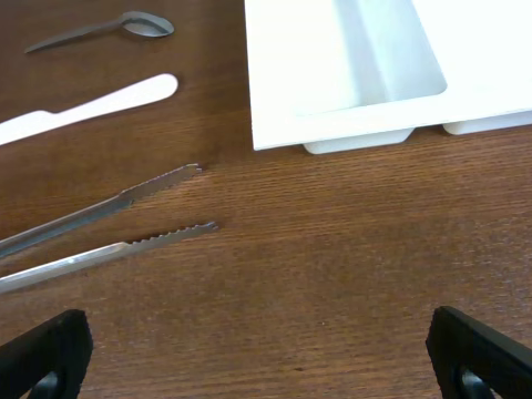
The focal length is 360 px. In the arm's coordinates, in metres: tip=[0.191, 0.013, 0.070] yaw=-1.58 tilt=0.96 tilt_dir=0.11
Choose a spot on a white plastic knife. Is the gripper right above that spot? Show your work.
White plastic knife: at (155, 89)
Going straight down, the gripper lands at: (288, 355)
Offset right in the image ≈ -0.090 m
Offset up in the image ≈ 0.175 m
Image right, in the arm's axes = (cos(yaw), sin(yaw)) = (cos(-1.58), sin(-1.58)) = (-0.009, -1.000)
Image up, in the arm's axes = (-sin(yaw), cos(yaw)) = (1.000, -0.009)
Move = offset right × image right + offset up × image up = -0.090 × (-0.009, -1.000) + 0.175 × (1.000, -0.009) = (0.176, 0.088) m
Target = tip + move = (0.191, 0.013) + (0.176, 0.088) = (0.367, 0.101) m
Distance to move = √(0.176² + 0.088²) = 0.197 m
Lined up (within 0.02 m)? 0.197 ≥ 0.02, so no
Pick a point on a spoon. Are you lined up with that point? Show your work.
Spoon: at (147, 26)
Going straight down, the gripper lands at: (288, 355)
Offset right in the image ≈ -0.106 m
Offset up in the image ≈ 0.244 m
Image right, in the arm's axes = (cos(yaw), sin(yaw)) = (cos(-1.58), sin(-1.58)) = (-0.009, -1.000)
Image up, in the arm's axes = (-sin(yaw), cos(yaw)) = (1.000, -0.009)
Move = offset right × image right + offset up × image up = -0.106 × (-0.009, -1.000) + 0.244 × (1.000, -0.009) = (0.245, 0.104) m
Target = tip + move = (0.191, 0.013) + (0.245, 0.104) = (0.436, 0.117) m
Distance to move = √(0.245² + 0.104²) = 0.266 m
Lined up (within 0.02 m)? 0.266 ≥ 0.02, so no
